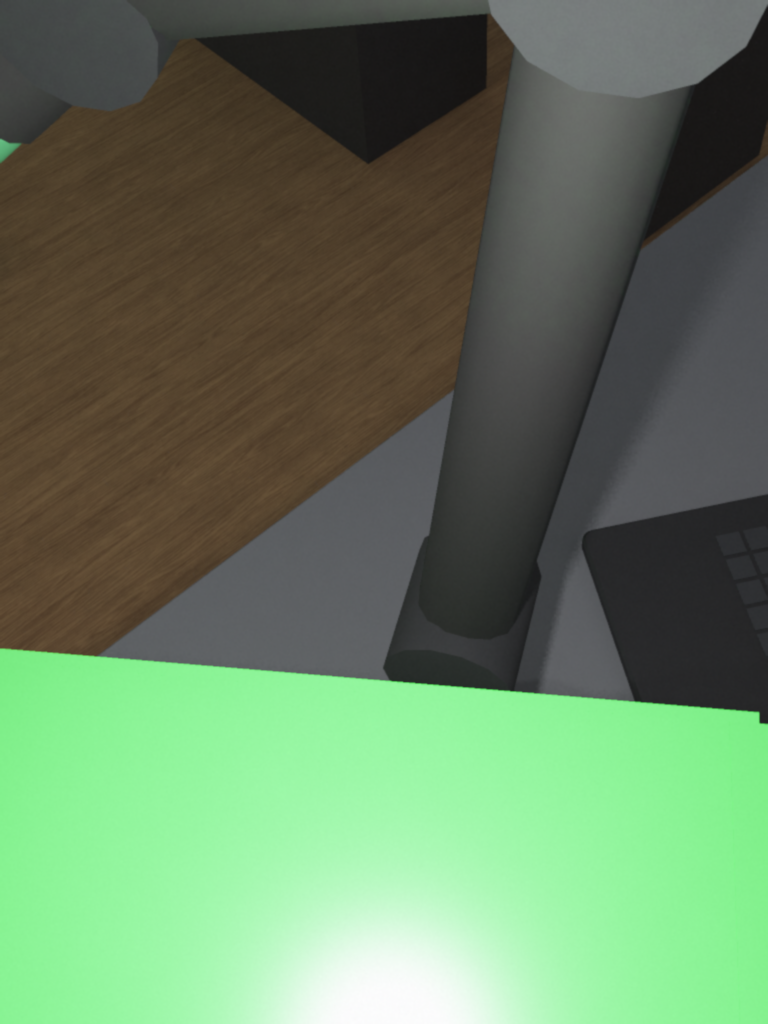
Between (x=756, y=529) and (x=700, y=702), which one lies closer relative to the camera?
(x=700, y=702)

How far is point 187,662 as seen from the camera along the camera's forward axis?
805mm

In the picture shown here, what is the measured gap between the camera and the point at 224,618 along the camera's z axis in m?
0.82

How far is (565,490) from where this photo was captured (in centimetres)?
86.2

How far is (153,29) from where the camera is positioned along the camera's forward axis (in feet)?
1.31

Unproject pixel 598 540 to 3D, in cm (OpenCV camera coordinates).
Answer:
(14.5, 1.9, 82.4)

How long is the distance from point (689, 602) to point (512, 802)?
499mm

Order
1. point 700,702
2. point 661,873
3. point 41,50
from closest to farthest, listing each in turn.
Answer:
point 661,873
point 41,50
point 700,702

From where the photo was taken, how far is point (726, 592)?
796mm

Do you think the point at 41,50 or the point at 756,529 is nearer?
the point at 41,50

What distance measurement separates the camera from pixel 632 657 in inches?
30.48

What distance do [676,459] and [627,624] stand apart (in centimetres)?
14.7

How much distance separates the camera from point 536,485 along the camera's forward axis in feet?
1.52

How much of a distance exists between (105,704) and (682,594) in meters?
0.53

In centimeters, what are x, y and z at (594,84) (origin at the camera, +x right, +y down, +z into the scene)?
(5.0, -10.2, 29.3)

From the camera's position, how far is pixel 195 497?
1.92m

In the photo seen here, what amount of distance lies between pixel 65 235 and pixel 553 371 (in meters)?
2.02

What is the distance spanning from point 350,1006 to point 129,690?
0.352ft

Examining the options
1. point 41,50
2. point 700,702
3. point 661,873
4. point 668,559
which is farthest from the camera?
point 668,559

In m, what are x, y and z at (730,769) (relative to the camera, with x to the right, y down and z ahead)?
(0.092, 0.068, 0.324)

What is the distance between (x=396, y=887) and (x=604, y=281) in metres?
0.19

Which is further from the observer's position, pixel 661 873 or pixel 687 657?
pixel 687 657

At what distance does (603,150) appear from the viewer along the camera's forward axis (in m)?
0.32
